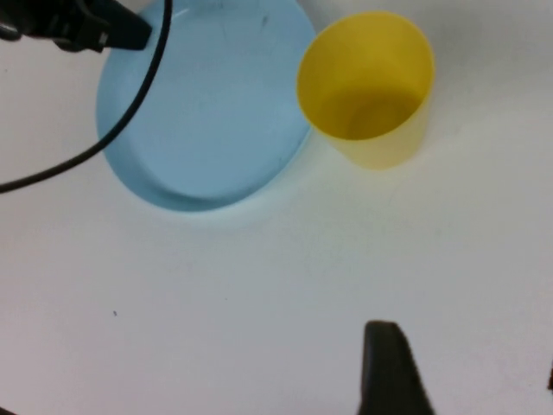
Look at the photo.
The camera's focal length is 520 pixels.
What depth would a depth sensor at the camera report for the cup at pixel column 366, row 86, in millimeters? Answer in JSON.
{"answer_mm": 367}
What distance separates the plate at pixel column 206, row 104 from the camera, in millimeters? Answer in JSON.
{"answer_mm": 429}
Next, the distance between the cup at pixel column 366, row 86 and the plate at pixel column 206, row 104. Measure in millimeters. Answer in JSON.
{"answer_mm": 135}
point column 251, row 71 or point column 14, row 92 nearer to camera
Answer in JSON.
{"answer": "point column 251, row 71"}
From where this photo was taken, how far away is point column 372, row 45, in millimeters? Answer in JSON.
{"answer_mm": 329}
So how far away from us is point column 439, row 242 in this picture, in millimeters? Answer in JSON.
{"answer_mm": 350}
